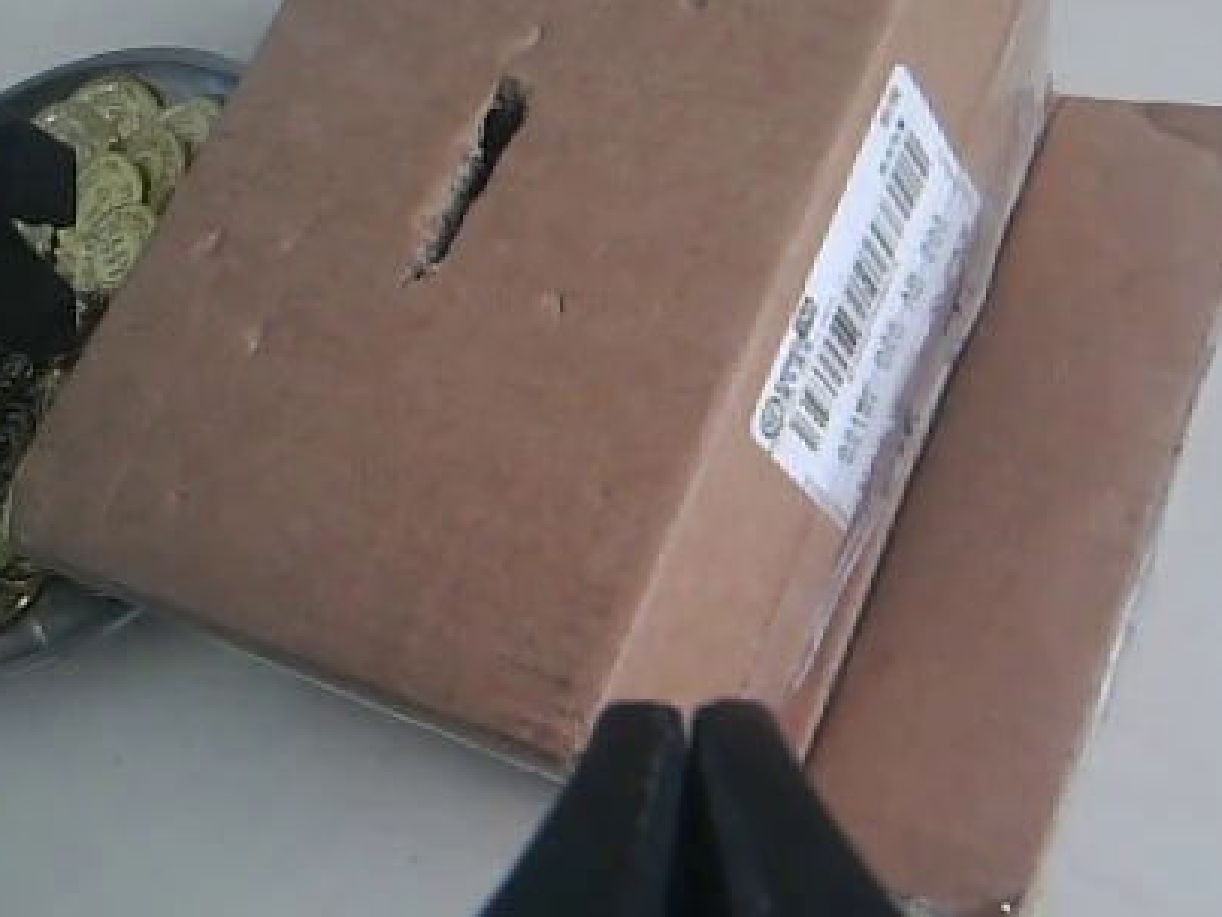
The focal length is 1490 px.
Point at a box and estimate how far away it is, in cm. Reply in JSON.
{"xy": [506, 394], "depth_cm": 25.5}
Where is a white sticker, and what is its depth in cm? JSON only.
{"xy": [881, 276], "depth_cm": 27.6}
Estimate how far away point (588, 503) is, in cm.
24.1
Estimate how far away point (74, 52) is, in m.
0.50
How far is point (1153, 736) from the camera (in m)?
0.30
